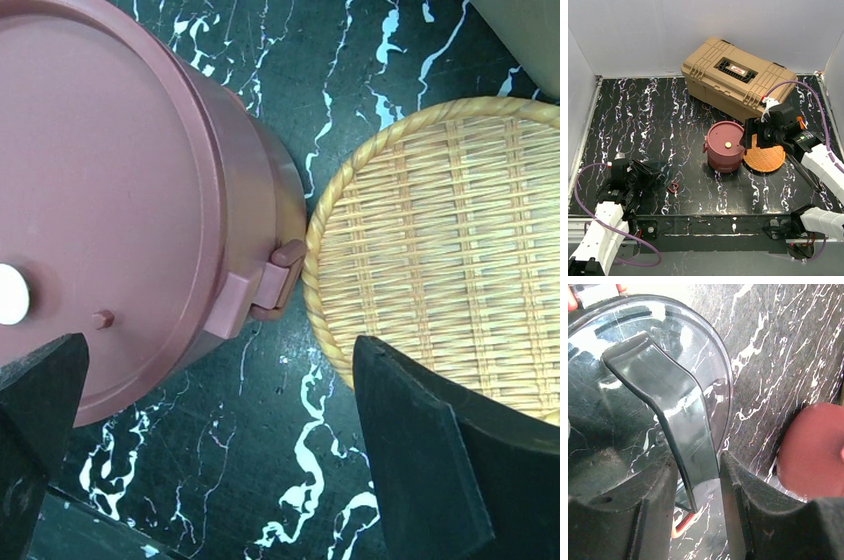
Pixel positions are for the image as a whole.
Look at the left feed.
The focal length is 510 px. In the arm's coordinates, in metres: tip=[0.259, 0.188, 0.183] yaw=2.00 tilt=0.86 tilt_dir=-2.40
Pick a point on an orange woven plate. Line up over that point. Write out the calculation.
Orange woven plate: pixel (494, 257)
Spot straight below the gripper: (224, 341)
Error right in the picture: about 0.095 m
Error up in the picture: about 0.023 m
Picture right, in the arm's axes = (cos(yaw), sin(yaw)) = (cos(2.00), sin(2.00)) = (-0.416, 0.909)
Picture up, in the arm's axes = (-sin(yaw), cos(yaw)) = (-0.909, -0.416)
Move = error right * picture right + error up * picture up = 0.095 * (-0.416, 0.909) + 0.023 * (-0.909, -0.416) = (-0.060, 0.077) m
Goal = tip + move = (0.259, 0.188) + (-0.060, 0.077) = (0.199, 0.265) m
Length of the move = sqrt((-0.060)^2 + 0.077^2) = 0.098 m
Lined up before the move (within 0.02 m)? 0.098 >= 0.02, so no
